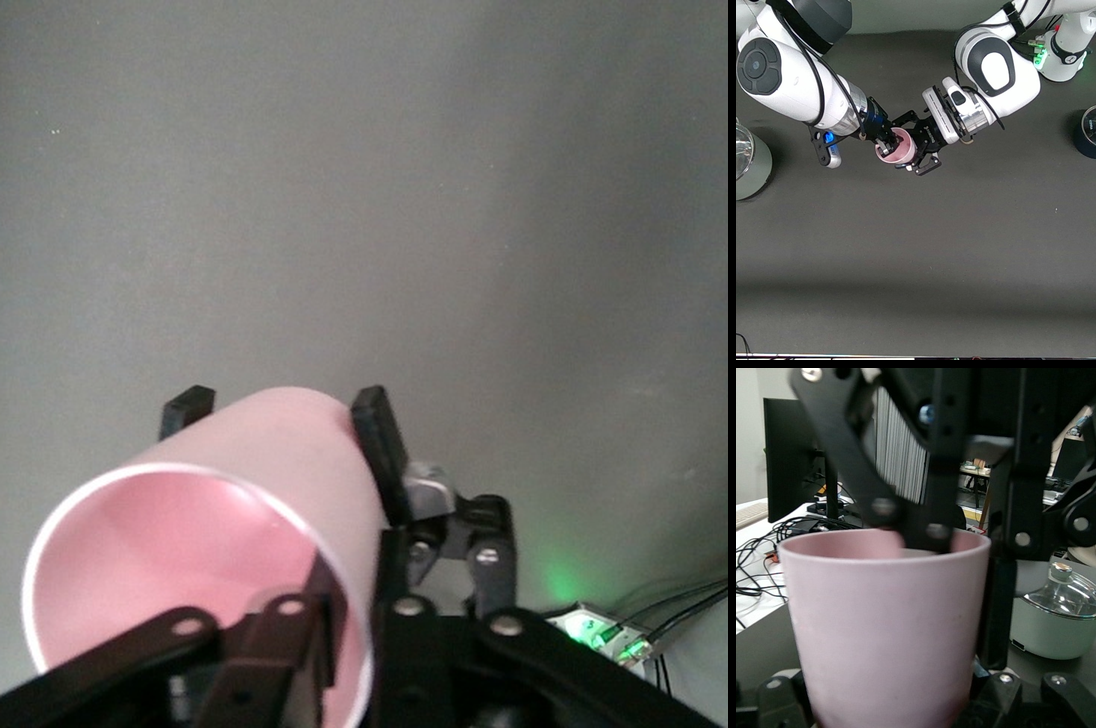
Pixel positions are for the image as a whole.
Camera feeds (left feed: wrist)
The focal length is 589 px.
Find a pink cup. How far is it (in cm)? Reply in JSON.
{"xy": [226, 501], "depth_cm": 20.2}
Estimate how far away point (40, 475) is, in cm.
64.0
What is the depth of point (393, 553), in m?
0.14
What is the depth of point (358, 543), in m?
0.14
